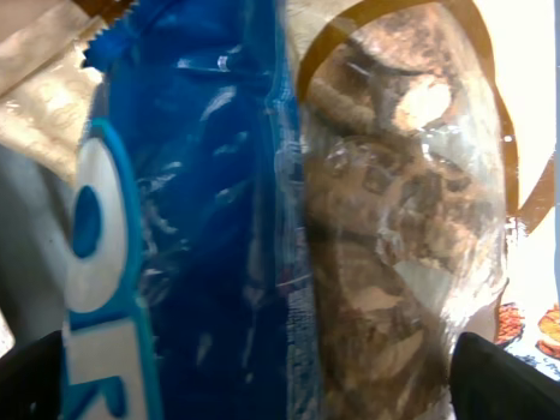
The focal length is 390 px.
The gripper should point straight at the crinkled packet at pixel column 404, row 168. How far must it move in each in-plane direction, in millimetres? Move the gripper 35mm right and 42mm up.
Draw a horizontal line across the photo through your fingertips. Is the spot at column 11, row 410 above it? No.
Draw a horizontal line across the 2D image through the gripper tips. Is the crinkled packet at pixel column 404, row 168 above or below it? In the 2D image, the crinkled packet at pixel column 404, row 168 is above the gripper tips.
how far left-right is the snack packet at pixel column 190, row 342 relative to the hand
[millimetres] 9mm left to line up with the snack packet at pixel column 190, row 342.
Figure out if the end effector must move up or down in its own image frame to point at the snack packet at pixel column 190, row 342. That's a move up.
